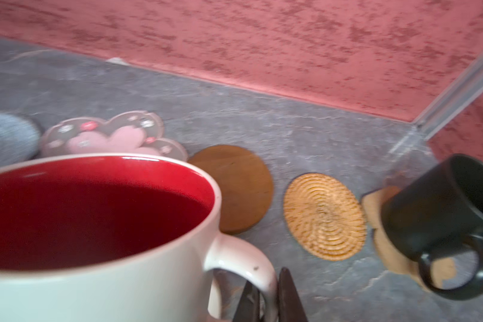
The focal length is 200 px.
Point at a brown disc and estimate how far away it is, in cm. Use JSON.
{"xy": [237, 169], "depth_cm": 25.1}
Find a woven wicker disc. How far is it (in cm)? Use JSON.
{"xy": [323, 212], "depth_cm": 25.2}
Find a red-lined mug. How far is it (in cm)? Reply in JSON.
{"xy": [103, 296], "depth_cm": 5.2}
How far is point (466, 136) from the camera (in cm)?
39.2
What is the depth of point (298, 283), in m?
0.205
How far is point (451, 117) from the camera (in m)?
0.418
